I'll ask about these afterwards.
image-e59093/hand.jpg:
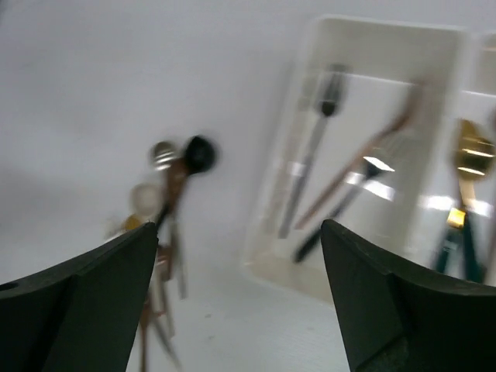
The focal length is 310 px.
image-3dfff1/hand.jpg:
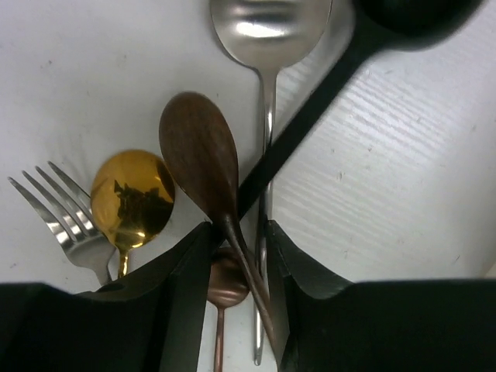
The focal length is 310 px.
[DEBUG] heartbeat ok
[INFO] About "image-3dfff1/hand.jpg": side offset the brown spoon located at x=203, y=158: 1.3 cm to the left.
